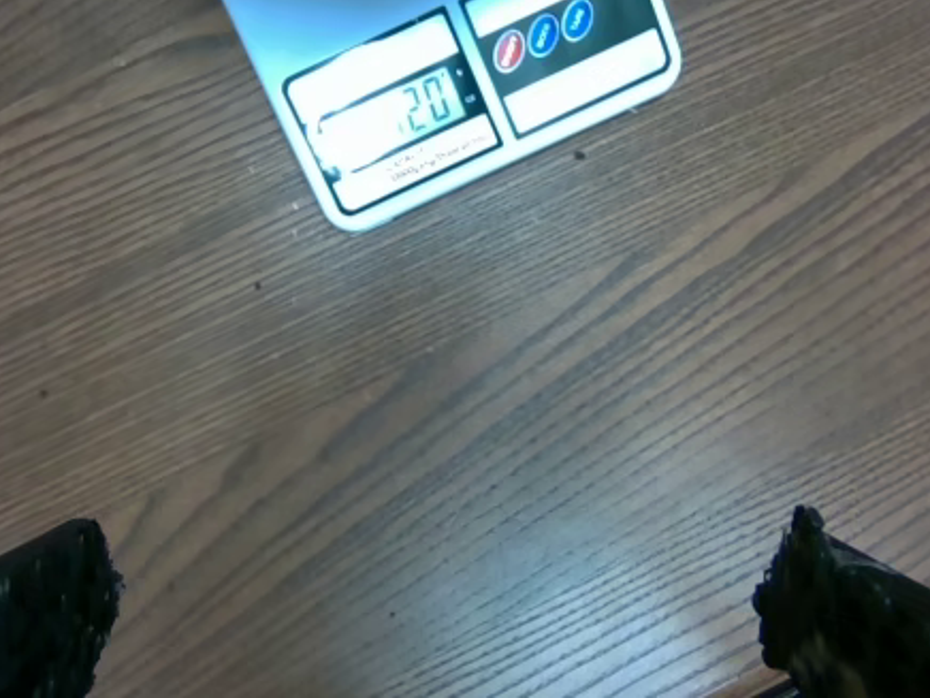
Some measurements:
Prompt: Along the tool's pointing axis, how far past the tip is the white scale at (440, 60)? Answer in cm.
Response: 20.7

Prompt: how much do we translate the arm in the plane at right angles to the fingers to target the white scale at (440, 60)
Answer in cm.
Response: left by 0.5 and up by 4.4

